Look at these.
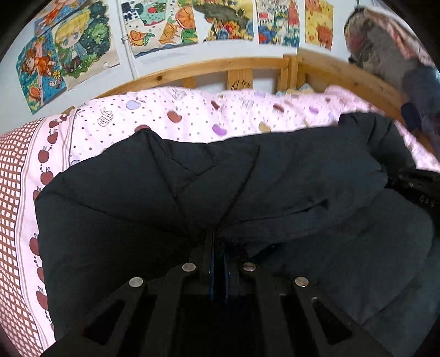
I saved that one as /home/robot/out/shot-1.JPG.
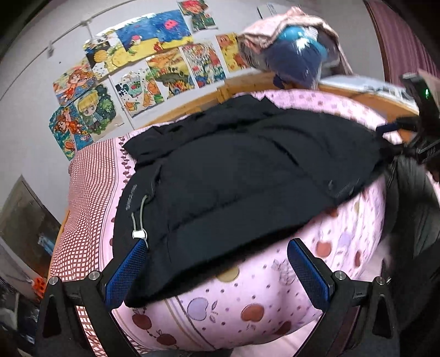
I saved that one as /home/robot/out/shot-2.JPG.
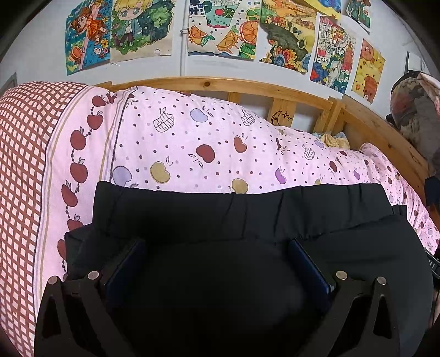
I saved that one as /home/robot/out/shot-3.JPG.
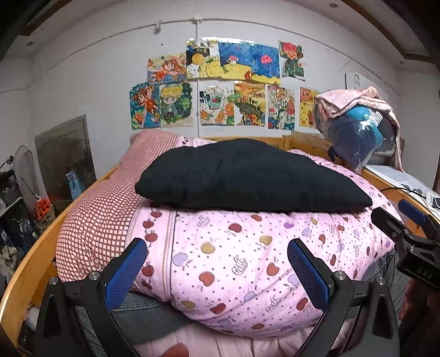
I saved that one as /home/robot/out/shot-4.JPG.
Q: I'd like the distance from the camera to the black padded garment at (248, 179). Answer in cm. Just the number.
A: 26.7
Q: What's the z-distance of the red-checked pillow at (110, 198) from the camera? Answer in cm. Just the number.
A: 31.2
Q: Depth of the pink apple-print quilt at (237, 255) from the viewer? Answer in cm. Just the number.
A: 21.5
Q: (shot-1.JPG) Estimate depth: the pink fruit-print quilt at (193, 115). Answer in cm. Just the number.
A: 19.4
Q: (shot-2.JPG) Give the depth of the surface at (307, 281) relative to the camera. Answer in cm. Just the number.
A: 7.5
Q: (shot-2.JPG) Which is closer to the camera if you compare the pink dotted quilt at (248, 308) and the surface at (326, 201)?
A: pink dotted quilt at (248, 308)
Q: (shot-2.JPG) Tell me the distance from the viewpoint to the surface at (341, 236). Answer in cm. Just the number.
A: 14.2
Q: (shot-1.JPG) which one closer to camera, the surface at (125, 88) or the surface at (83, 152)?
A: surface at (83, 152)
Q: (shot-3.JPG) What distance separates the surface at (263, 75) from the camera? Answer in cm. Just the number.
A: 55.8
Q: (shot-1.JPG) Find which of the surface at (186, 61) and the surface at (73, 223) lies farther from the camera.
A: surface at (186, 61)
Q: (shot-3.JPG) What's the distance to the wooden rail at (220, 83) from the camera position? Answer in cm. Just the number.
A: 53.5
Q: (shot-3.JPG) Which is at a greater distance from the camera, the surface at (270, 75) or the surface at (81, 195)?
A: surface at (270, 75)
